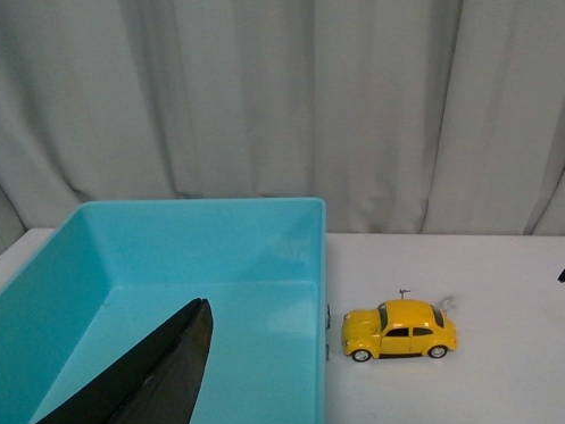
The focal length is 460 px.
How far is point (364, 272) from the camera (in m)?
0.52
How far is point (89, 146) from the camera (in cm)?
50.2
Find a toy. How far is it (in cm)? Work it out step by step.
Position in the image: (404, 327)
Endpoints: (342, 333), (454, 326)
Apparent size = √((454 − 342)² + (333 − 326)²) = 112 px
Physical size ≈ 10.1 cm
Distance = focal length × physical size / apparent size = 460 × 10.1 / 112 = 41.5 cm
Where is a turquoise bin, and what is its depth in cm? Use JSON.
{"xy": [123, 263], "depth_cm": 47.5}
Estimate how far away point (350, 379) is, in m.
0.39
